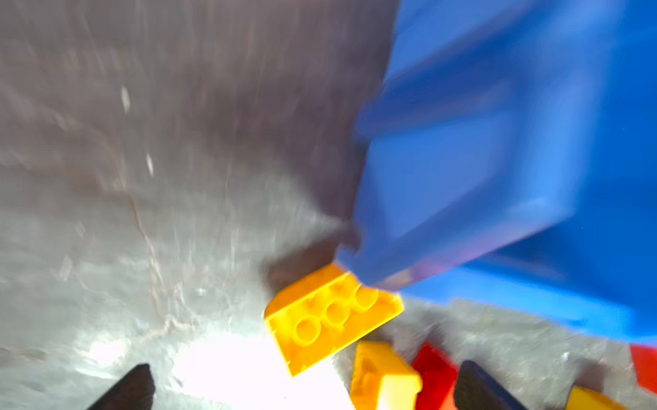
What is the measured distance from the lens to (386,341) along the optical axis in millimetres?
191

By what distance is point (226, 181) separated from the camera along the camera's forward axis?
0.505 feet

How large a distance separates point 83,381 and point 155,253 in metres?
0.07

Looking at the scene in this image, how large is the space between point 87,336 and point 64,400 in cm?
3.0

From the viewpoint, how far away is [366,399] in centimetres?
16.7

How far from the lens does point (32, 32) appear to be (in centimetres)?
12.4

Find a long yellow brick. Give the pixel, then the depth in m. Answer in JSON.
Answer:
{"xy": [332, 315], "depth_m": 0.153}

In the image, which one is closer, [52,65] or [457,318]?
[52,65]

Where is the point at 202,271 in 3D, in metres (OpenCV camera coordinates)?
(-0.063, 0.031, 0.155)

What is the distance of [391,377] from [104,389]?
0.450 ft

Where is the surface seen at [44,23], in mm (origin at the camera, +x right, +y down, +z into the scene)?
(-121, -72, 125)

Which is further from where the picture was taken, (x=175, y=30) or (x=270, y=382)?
(x=270, y=382)

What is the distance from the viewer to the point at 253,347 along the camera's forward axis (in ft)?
0.55

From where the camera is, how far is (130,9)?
0.439 ft

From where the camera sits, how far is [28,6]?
122 millimetres

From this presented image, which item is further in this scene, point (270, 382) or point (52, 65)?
point (270, 382)

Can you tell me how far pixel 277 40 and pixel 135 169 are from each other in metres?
0.09

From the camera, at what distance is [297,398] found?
0.18m
